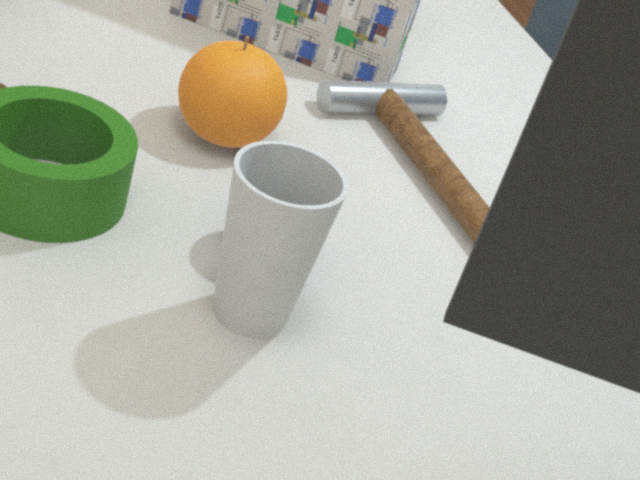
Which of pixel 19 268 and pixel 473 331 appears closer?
pixel 473 331

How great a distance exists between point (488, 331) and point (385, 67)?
48.4cm

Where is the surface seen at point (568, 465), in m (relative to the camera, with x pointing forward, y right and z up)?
(0.685, 0.145, -0.132)

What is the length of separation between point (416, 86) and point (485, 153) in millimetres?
80

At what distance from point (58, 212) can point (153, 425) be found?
16.1cm

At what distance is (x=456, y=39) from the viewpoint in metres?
1.142

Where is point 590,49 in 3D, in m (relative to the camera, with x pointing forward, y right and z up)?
(0.464, 0.107, 0.076)

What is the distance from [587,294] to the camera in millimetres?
523

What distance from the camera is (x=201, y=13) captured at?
39.86 inches

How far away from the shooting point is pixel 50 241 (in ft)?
2.370

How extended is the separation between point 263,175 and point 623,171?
0.851 ft

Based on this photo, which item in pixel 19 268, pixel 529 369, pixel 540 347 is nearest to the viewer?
pixel 540 347

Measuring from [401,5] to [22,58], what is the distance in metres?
0.306

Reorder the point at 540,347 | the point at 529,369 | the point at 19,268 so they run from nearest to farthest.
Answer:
the point at 540,347 < the point at 19,268 < the point at 529,369

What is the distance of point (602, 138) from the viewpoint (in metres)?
0.483

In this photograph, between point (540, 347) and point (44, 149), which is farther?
point (44, 149)

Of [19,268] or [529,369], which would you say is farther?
[529,369]

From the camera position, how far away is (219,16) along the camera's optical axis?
1.009 meters

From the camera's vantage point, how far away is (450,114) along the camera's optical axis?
1.009m

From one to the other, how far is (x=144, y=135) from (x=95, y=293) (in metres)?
0.189

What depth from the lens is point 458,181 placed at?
0.868 m

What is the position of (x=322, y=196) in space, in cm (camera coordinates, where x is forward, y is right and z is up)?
(68.9, 0.1, 2.6)

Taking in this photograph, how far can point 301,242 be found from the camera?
2.148 feet
